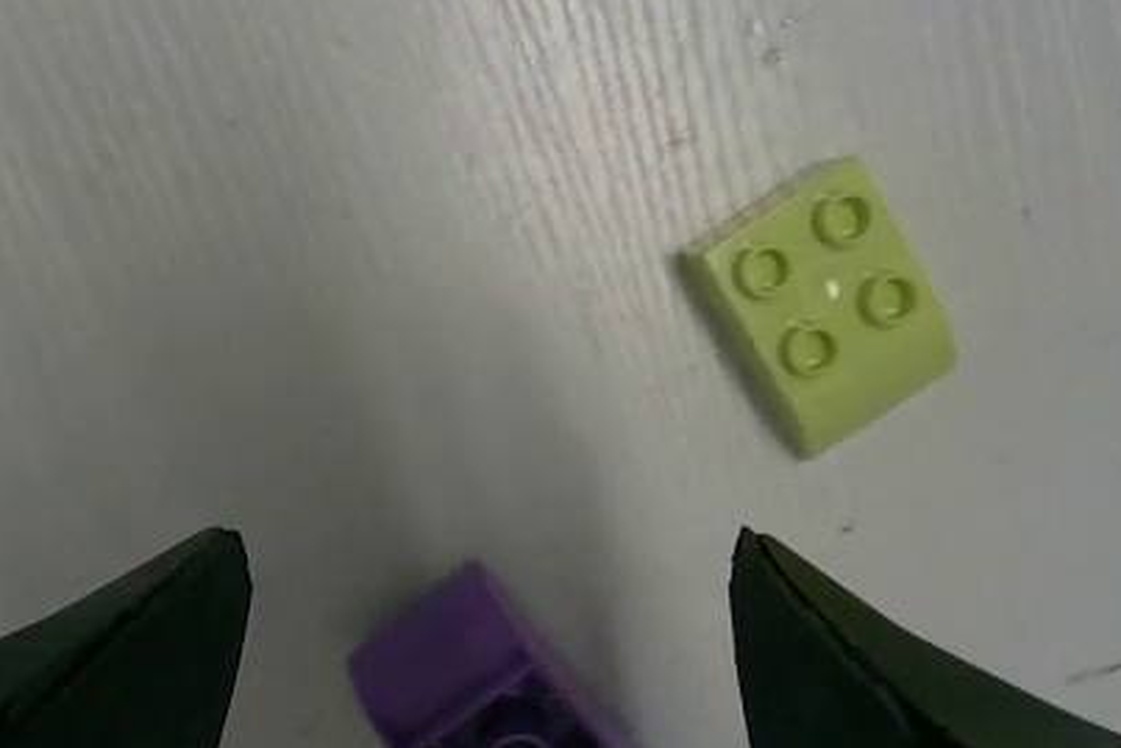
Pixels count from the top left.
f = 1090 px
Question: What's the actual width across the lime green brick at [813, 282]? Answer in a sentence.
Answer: That'd be about 3.4 cm.

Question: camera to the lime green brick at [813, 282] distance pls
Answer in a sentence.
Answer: The depth is 18.6 cm.

